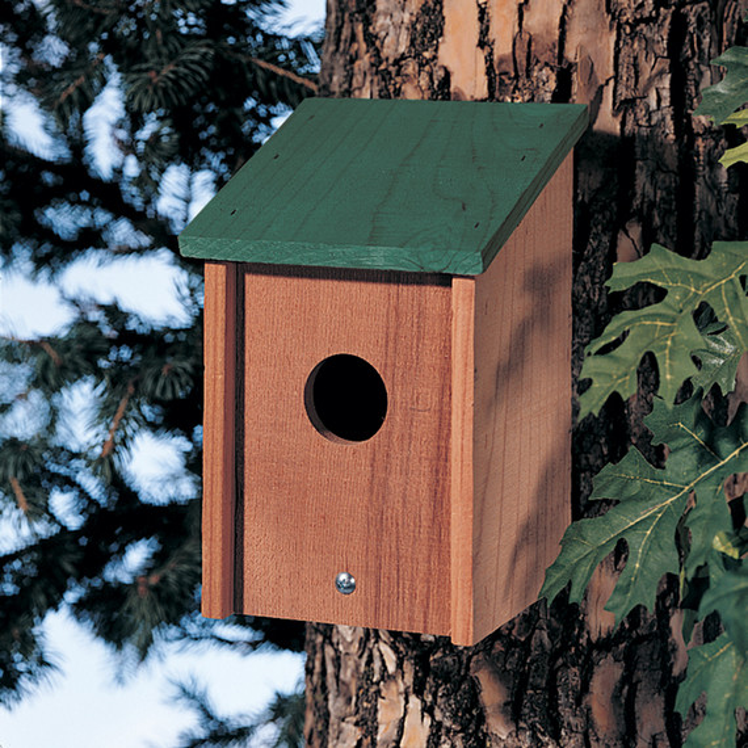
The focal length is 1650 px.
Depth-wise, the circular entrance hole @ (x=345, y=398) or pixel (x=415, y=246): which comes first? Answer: Pixel (x=415, y=246)
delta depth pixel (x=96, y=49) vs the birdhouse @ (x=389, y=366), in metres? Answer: Around 0.396 meters
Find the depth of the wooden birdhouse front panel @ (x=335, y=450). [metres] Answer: Around 0.674 meters
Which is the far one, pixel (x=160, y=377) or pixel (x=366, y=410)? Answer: Pixel (x=160, y=377)
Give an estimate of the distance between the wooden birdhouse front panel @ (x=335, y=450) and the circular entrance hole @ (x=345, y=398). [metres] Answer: Around 0.100 meters
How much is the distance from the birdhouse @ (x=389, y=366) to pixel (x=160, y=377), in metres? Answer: Around 0.326 meters
